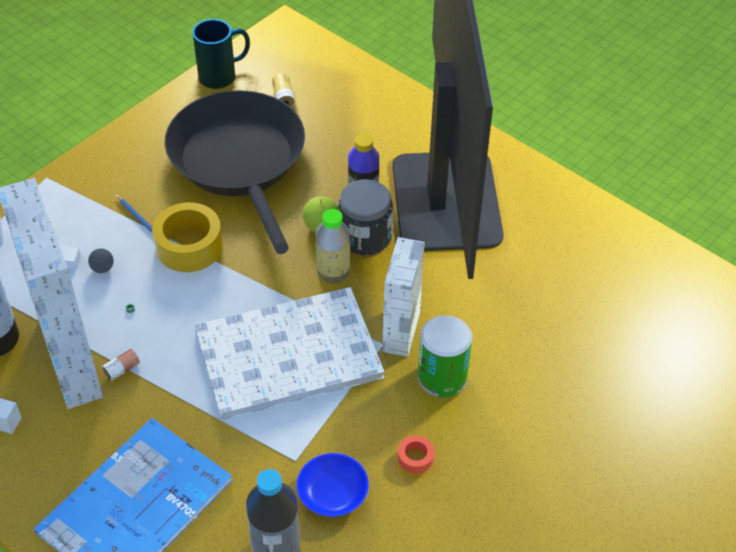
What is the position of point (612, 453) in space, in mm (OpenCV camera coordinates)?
(349, 254, 1777)

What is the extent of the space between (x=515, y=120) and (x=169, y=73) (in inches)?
35.60

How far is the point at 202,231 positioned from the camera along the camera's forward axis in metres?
2.038

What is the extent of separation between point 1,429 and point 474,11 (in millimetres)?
894

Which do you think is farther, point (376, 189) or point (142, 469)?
point (376, 189)

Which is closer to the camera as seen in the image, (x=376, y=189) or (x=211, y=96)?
(x=376, y=189)

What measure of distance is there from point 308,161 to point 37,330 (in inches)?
21.57

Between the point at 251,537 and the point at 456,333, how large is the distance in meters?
0.412

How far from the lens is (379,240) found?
1.986 m

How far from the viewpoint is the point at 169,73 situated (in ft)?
10.589

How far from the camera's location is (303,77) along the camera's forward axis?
2.289 m

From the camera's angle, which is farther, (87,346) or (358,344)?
(358,344)

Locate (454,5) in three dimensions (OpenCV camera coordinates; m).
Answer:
(0.128, -0.401, 1.842)

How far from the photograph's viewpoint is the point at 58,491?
1.729 meters

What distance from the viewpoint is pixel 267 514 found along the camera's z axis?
154.6cm

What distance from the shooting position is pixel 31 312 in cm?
193.0

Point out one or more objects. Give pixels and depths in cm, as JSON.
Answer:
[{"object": "bottle", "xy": [333, 248], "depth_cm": 191.0}]

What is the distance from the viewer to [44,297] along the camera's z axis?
5.329 feet
